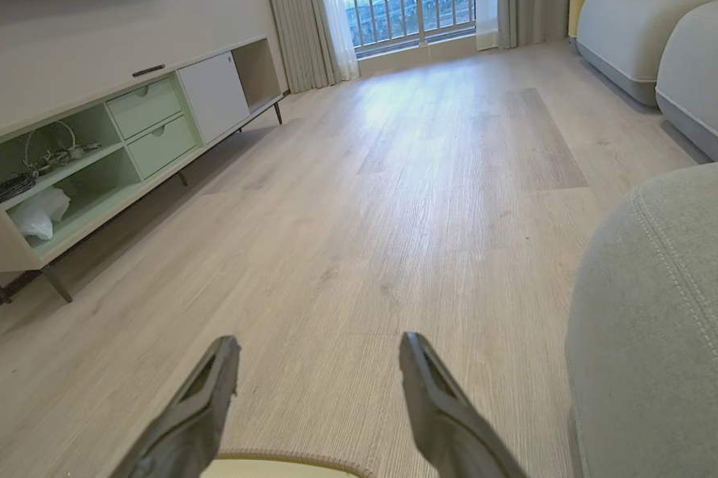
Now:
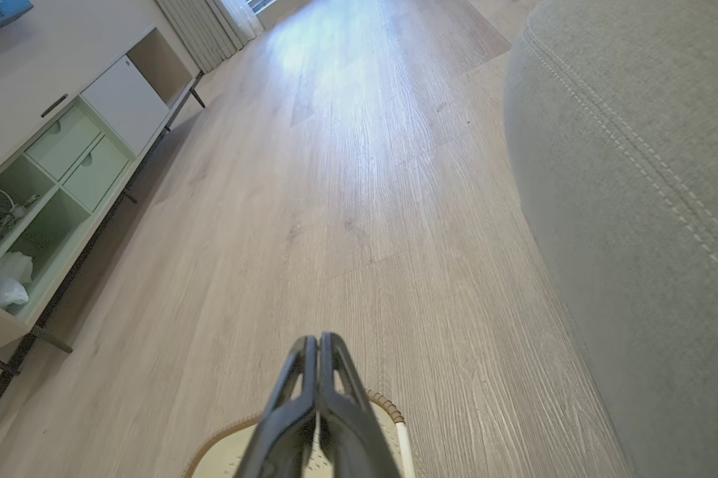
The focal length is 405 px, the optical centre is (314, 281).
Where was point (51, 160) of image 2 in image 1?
[126, 119]
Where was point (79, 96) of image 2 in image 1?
[176, 71]
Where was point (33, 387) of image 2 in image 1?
[21, 321]
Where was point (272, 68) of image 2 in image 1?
[356, 114]
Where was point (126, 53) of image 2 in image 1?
[231, 50]
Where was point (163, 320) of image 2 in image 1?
[172, 307]
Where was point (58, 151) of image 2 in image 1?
[136, 112]
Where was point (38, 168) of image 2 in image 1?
[112, 121]
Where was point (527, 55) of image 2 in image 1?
[637, 225]
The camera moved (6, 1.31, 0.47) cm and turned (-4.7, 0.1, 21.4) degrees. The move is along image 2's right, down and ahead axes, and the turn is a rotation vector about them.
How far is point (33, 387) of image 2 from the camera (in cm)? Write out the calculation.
Match in image 1: (21, 321)
Lens distortion: small
Without the rotation = (21, 321) rotated by (4.7, -0.1, -21.4) degrees = (53, 391)
Disparity in x = 53 - 33 = 20 px
Pixels from centre = 53 - 314 = -261 px
Depth = (focal length * move right - pixels from centre * move ahead) / disparity = (405 * 6 - (-261) * 0.47) / 20 = (2430 - (-122.67)) / 20 = 2552.67 / 20 = 127.6 cm
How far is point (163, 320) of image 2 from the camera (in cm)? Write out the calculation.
Match in image 1: (172, 307)
Lens distortion: small
Without the rotation = (172, 307) rotated by (4.7, -0.1, -21.4) degrees = (185, 324)
Disparity in x = 185 - 163 = 22 px
Pixels from centre = 185 - 314 = -129 px
Depth = (focal length * move right - pixels from centre * move ahead) / disparity = (405 * 6 - (-129) * 0.47) / 22 = (2430 - (-60.63)) / 22 = 2490.63 / 22 = 113.2 cm
